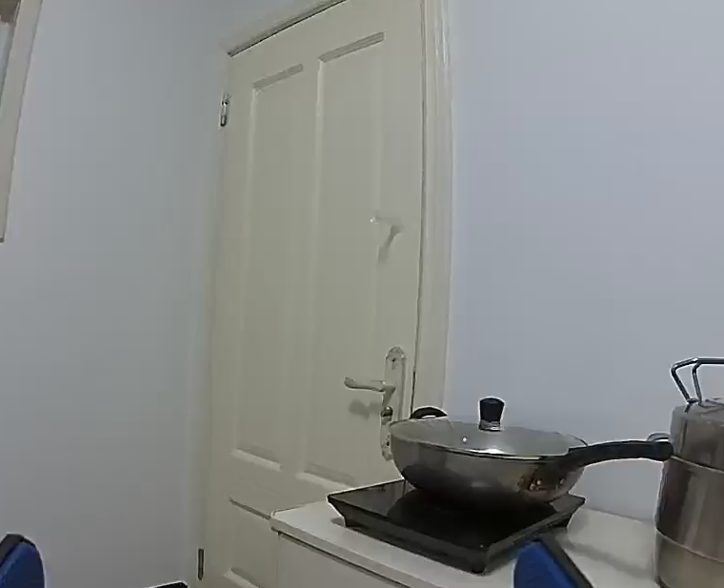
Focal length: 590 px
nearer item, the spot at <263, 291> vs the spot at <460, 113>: The spot at <460, 113>
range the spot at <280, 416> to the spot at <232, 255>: 0.55 m
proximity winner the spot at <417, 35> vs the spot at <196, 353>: The spot at <417, 35>
